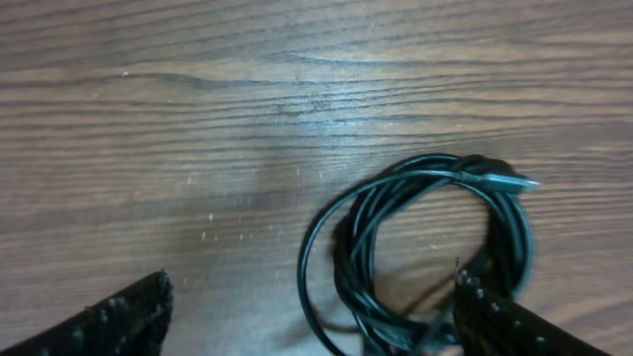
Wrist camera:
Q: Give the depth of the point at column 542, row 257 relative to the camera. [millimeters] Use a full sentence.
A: The point at column 542, row 257 lies at roughly 196 millimeters from the camera.
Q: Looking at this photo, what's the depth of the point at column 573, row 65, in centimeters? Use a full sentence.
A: In this image, the depth of the point at column 573, row 65 is roughly 19.2 centimeters.
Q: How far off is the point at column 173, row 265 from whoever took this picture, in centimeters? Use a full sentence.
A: In camera coordinates, the point at column 173, row 265 has a depth of 17.5 centimeters.
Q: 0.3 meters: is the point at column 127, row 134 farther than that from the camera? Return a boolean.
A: False
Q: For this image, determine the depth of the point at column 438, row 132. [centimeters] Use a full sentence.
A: From the lens, the point at column 438, row 132 is about 18.6 centimeters away.
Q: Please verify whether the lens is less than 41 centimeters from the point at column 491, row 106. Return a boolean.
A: True
